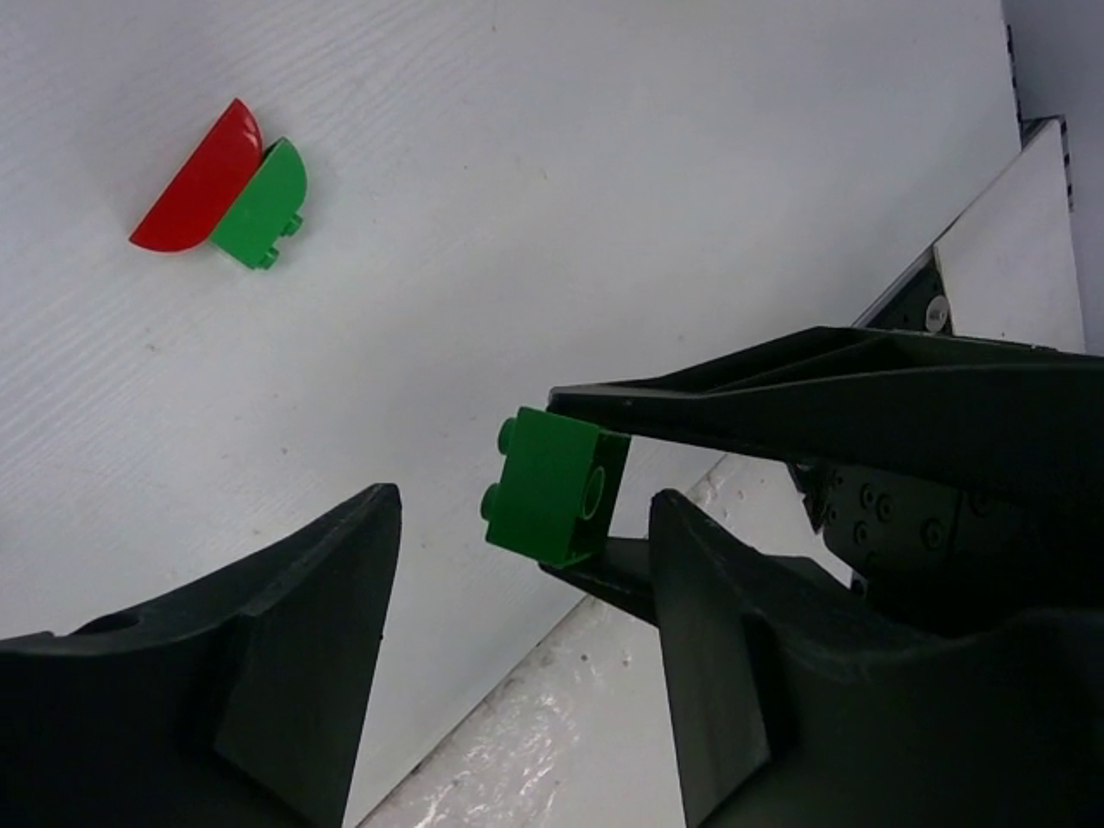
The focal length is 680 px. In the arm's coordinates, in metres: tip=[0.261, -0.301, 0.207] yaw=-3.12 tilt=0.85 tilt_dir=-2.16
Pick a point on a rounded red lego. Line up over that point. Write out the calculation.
Rounded red lego: at (199, 176)
Spot straight below the gripper: (520, 501)
Offset right in the picture ≈ -0.040 m
Offset up in the picture ≈ 0.083 m
Picture right, in the arm's axes = (cos(yaw), sin(yaw)) = (cos(-3.12), sin(-3.12)) = (-1.000, -0.022)
Picture up, in the arm's axes = (-sin(yaw), cos(yaw)) = (0.022, -1.000)
Move = offset right × picture right + offset up × picture up = -0.040 × (-1.000, -0.022) + 0.083 × (0.022, -1.000) = (0.042, -0.082) m
Goal = tip + move = (0.261, -0.301) + (0.042, -0.082) = (0.303, -0.383) m
Length of the move = √(0.042² + (-0.082)²) = 0.092 m
Lined up already (within 0.02 m)? 0.092 ≥ 0.02, so no
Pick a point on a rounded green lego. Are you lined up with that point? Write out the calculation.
Rounded green lego: at (268, 204)
Spot straight below the gripper: (520, 501)
Offset right in the picture ≈ -0.017 m
Offset up in the picture ≈ 0.074 m
Picture right, in the arm's axes = (cos(yaw), sin(yaw)) = (cos(-3.12), sin(-3.12)) = (-1.000, -0.022)
Picture up, in the arm's axes = (-sin(yaw), cos(yaw)) = (0.022, -1.000)
Move = offset right × picture right + offset up × picture up = -0.017 × (-1.000, -0.022) + 0.074 × (0.022, -1.000) = (0.019, -0.074) m
Goal = tip + move = (0.261, -0.301) + (0.019, -0.074) = (0.280, -0.375) m
Length of the move = √(0.019² + (-0.074)²) = 0.076 m
Lined up (within 0.02 m)? 0.076 ≥ 0.02, so no
